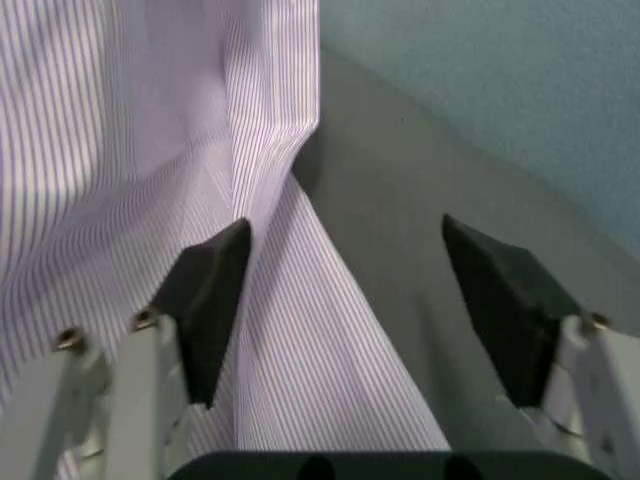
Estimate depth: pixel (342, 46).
Maybe 14.7 inches.
